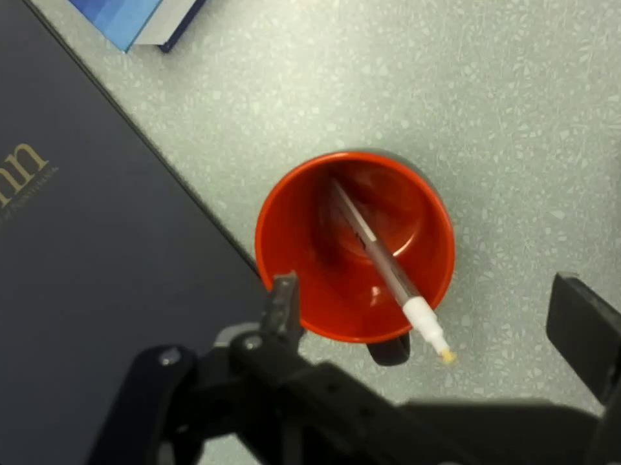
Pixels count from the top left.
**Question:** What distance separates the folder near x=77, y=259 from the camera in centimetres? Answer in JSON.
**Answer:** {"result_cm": 33.2}

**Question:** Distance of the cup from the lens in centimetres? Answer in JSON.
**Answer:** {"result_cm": 24.7}

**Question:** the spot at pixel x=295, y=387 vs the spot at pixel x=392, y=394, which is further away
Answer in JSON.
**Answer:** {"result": "spot at pixel x=392, y=394"}

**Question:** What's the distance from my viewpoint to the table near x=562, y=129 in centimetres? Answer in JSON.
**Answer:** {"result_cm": 25.1}

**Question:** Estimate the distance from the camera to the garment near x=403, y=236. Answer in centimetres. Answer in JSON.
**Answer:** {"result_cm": null}

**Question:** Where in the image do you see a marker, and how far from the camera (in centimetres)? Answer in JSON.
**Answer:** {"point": [389, 268], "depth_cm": 21.7}

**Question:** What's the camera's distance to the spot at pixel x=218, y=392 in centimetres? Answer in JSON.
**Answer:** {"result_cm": 11.2}

